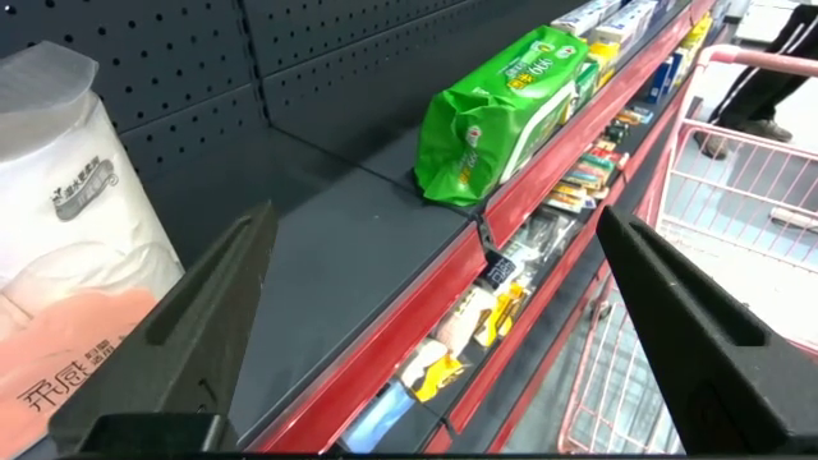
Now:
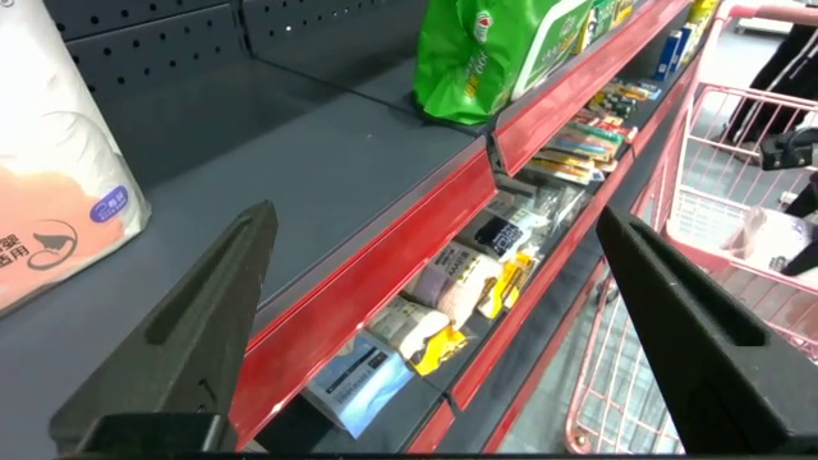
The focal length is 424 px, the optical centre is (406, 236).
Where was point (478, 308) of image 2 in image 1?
[474, 337]
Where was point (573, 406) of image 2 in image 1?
[565, 422]
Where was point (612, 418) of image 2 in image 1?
[602, 433]
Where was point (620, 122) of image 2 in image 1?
[613, 147]
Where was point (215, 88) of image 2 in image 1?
[239, 161]
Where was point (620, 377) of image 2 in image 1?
[611, 392]
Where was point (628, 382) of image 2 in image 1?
[618, 397]
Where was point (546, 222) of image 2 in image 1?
[538, 255]
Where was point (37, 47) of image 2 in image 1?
[129, 202]
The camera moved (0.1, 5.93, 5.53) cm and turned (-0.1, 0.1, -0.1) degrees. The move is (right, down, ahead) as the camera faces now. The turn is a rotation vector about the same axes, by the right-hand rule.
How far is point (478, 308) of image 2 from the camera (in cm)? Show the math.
Match in image 1: (474, 337)
Lens distortion: small
Without the rotation = (474, 337) rotated by (0.1, -0.1, 0.1) degrees = (473, 336)
Disparity in y = 336 - 308 = 28 px
Pixels from centre = 336 - 236 = 100 px
Depth = (focal length * move down - pixels from centre * move ahead) / disparity = (424 * 5.93 - 100 * 5.53) / 28 = (2514.32 - 553) / 28 = 1961.32 / 28 = 70.0 cm
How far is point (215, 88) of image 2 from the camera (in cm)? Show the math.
Match in image 1: (239, 161)
Lens distortion: small
Without the rotation = (239, 161) rotated by (0.1, -0.1, 0.1) degrees = (238, 160)
Disparity in y = 160 - 88 = 72 px
Pixels from centre = 160 - 236 = -76 px
Depth = (focal length * move down - pixels from centre * move ahead) / disparity = (424 * 5.93 - (-76) * 5.53) / 72 = (2514.32 - (-420.28)) / 72 = 2934.6 / 72 = 40.8 cm
